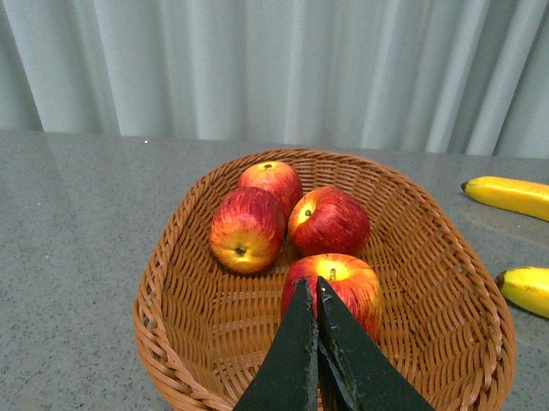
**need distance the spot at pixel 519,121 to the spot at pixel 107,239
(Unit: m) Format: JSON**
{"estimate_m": 0.682}

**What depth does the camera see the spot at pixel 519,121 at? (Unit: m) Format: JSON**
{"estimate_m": 0.599}

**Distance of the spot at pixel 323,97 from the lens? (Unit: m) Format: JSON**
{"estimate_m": 0.603}

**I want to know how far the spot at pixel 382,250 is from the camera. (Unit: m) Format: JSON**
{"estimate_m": 0.341}

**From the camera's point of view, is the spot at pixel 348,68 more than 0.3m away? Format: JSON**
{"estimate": true}

